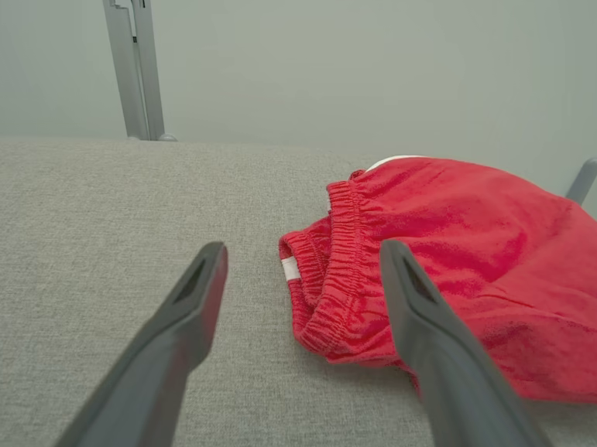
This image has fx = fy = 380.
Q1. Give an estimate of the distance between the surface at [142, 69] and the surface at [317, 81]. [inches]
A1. 13 inches

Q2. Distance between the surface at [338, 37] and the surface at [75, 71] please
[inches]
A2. 19 inches

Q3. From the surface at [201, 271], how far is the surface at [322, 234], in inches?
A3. 6 inches

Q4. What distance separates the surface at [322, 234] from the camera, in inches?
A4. 10 inches

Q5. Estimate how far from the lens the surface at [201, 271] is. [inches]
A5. 4 inches

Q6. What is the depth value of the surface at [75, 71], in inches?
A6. 26 inches

